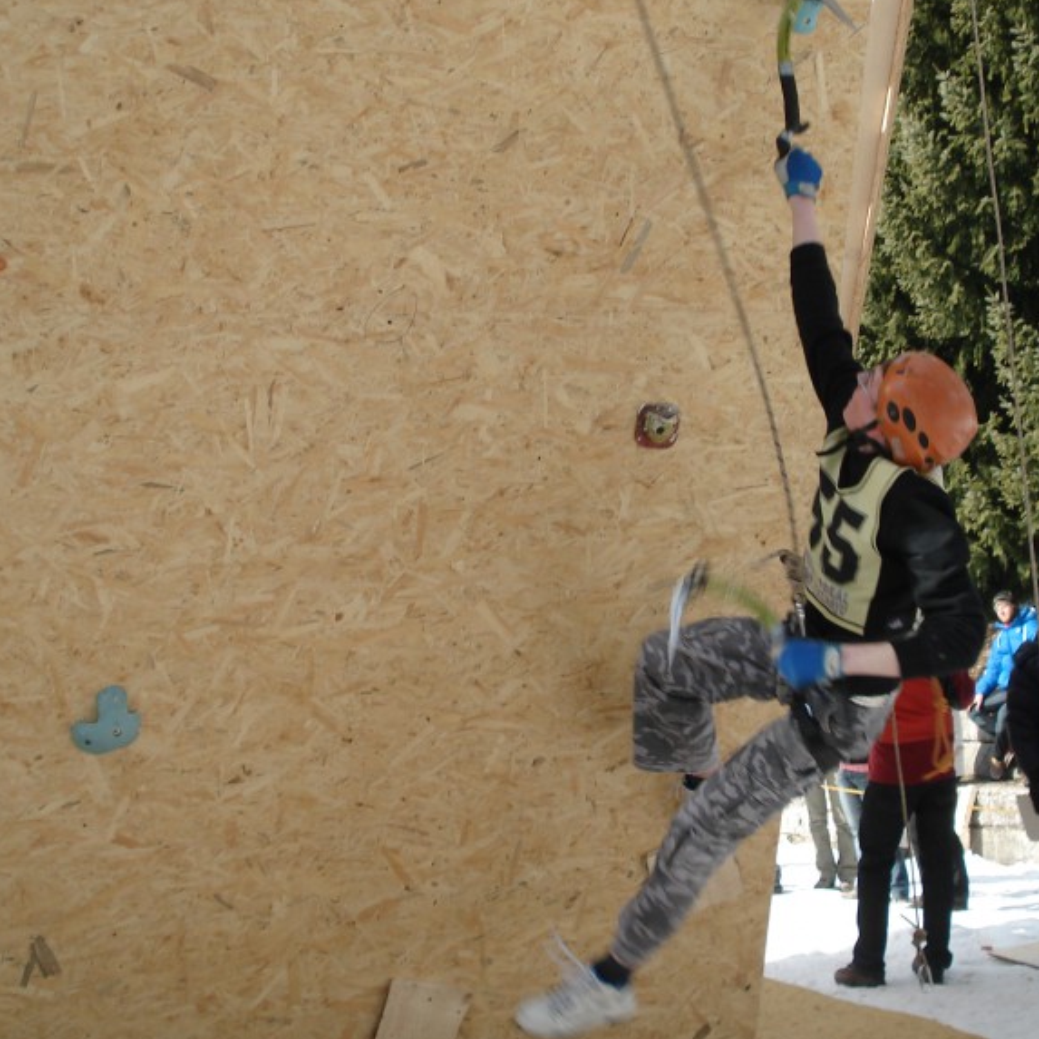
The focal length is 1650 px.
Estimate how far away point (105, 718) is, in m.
4.586
